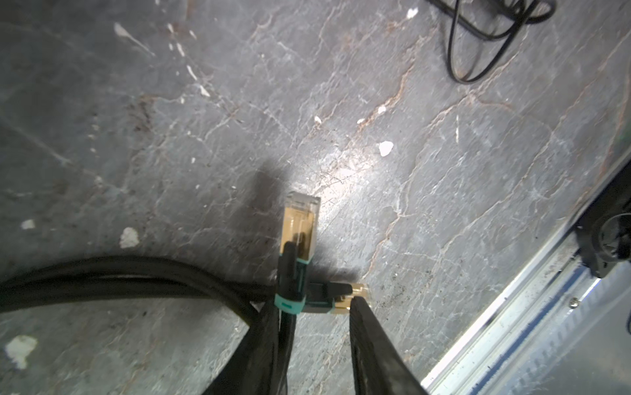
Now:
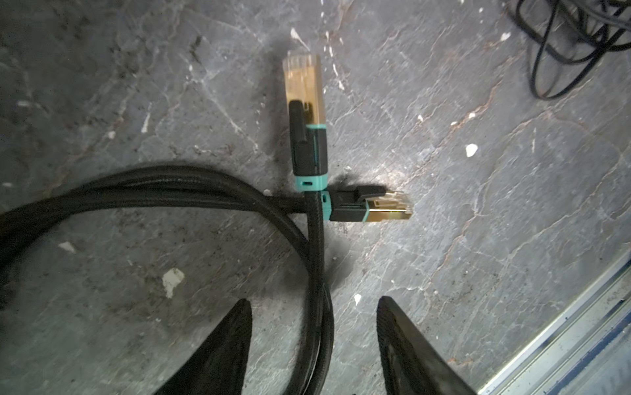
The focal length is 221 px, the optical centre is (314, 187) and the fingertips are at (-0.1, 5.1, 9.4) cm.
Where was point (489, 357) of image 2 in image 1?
[430, 348]
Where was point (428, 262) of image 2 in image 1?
[351, 273]
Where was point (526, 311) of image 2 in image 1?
[465, 300]
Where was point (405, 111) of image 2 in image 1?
[296, 114]
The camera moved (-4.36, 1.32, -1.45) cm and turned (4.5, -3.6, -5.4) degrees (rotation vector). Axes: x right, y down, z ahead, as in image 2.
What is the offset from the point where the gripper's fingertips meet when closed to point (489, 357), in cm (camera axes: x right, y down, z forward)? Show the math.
Same point in image 1: (430, 348)
Lens distortion: small
With the camera's turn undone = (430, 348) rotated by (-4.5, 3.6, 5.4) degrees = (439, 395)
Shift in x = 439 - 489 = -50 px
Pixels from centre = 439 - 314 = 125 px
Depth = (focal length × move right - pixels from centre × move ahead) / shift = (221 × (-4.36) - 125 × (-1.45)) / (-50) = (-963.56 - (-181.25)) / (-50) = -782.31 / (-50) = 15.6 cm
Right of the camera ≈ 12.4 cm
Down from the camera ≈ 11.2 cm
From the fingertips = (right, down, depth) - fingertips = (12.4, 11.2, 15.6) - (-0.1, 5.1, 9.4) = (12.5, 6.1, 6.2) cm
Would closing now pinch that exact spot? no
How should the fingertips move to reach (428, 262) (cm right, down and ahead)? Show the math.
Same point in image 1: (351, 273)
Lens distortion: small
With the camera's turn undone = (351, 273) rotated by (-4.5, 3.6, 5.4) degrees = (357, 299)
Shift in x = 357 - 428 = -71 px
Pixels from centre = 357 - 314 = 43 px
Depth = (focal length × move right - pixels from centre × move ahead) / shift = (221 × (-4.36) - 43 × (-1.45)) / (-71) = (-963.56 - (-62.35)) / (-71) = -901.21 / (-71) = 12.7 cm
Right of the camera ≈ 6.6 cm
Down from the camera ≈ 4.1 cm
From the fingertips = (right, down, depth) - fingertips = (6.6, 4.1, 12.7) - (-0.1, 5.1, 9.4) = (6.7, -1.0, 3.3) cm
Would closing now pinch that exact spot? no
